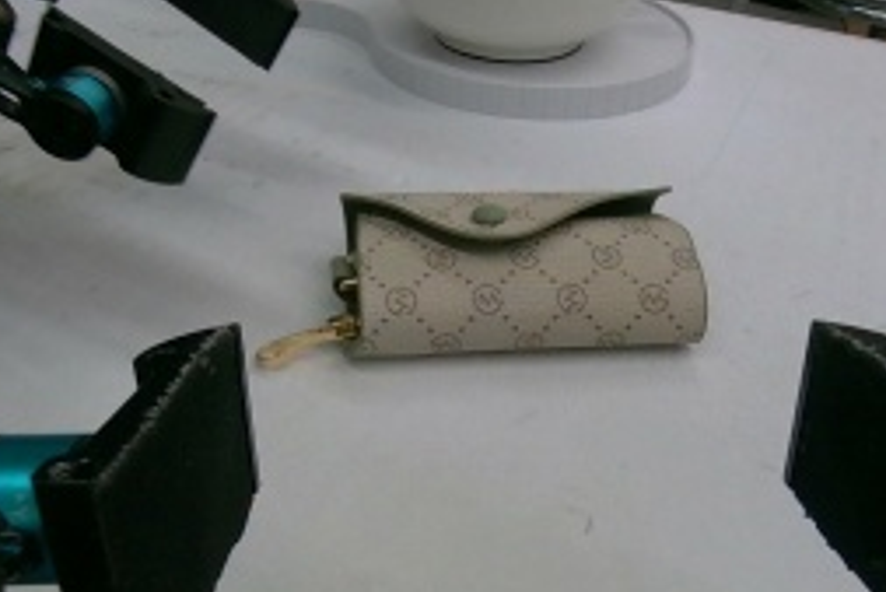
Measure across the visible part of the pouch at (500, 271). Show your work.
True size ≈ 10.8 cm
Opposite edges: (334, 280), (697, 262)
Size in pixels = √((697 - 334)² + (280 - 262)²) = 363 px
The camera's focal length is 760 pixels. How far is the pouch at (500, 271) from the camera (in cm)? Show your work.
Distance = focal length × true size / size in pixels = 760 × 10.8 / 363 = 22.6 cm
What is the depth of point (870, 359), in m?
0.093
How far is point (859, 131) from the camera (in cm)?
35.0
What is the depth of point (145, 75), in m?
0.174
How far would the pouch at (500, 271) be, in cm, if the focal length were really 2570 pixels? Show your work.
Distance = focal length × true size / size in pixels = 2570 × 10.8 / 363 = 76.5 cm
